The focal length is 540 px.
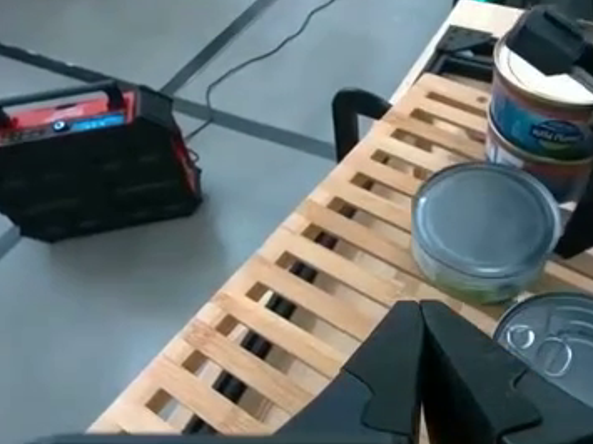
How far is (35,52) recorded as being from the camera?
255.9cm

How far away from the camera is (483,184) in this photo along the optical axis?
311 millimetres

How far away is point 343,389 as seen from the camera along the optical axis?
0.07 m

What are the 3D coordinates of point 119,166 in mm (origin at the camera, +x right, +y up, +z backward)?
(-479, 153, -1577)

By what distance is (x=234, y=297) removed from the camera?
0.33 metres

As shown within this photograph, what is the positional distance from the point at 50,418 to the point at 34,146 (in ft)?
2.25

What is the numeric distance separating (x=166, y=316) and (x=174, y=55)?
129.7 cm

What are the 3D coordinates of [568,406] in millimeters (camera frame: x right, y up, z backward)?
(32, -22, -59)

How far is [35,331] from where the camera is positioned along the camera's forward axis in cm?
158.7

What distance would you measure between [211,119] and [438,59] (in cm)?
146.9

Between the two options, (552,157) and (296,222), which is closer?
(552,157)

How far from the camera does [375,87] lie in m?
2.08

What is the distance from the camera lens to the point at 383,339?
83mm

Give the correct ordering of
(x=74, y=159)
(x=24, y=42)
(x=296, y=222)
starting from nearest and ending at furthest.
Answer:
(x=296, y=222) < (x=74, y=159) < (x=24, y=42)

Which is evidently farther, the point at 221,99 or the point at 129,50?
the point at 129,50

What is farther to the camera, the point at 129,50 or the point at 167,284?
the point at 129,50

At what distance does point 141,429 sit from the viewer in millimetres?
289

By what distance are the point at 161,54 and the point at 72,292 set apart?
1204mm

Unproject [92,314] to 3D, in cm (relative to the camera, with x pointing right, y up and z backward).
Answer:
(-55.7, -25.9, -158.8)

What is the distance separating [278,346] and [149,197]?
1440mm

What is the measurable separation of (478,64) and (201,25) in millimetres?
2082

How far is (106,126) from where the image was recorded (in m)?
1.47

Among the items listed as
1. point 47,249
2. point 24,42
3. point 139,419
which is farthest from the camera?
point 24,42
